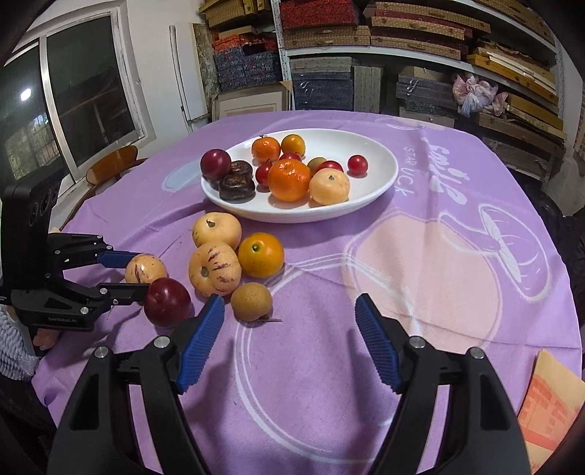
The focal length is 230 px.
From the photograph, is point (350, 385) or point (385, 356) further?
point (350, 385)

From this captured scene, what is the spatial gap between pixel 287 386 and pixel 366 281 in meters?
0.10

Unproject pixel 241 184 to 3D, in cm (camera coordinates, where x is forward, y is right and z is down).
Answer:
(24.9, -5.4, -6.4)

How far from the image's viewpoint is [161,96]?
1.09m

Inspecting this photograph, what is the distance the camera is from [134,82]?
0.90m

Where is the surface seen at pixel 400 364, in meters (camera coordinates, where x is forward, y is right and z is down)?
(0.064, 0.040, 0.044)

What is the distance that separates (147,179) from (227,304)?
41.7 cm

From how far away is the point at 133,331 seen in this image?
154 mm

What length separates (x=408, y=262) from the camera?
0.583ft

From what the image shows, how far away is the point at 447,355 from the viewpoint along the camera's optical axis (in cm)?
6.6

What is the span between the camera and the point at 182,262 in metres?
0.21

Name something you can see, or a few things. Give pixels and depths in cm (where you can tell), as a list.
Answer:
- red plum (166, 301): 14.1 cm
- orange paper (552, 406)
- small brown fruit (252, 301): 14.8 cm

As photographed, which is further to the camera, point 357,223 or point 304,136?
point 304,136

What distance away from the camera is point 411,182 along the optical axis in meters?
0.27

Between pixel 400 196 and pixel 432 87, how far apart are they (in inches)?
47.82

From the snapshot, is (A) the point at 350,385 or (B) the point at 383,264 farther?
(B) the point at 383,264

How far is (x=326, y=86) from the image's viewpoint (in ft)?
3.75

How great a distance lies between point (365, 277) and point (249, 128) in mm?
549
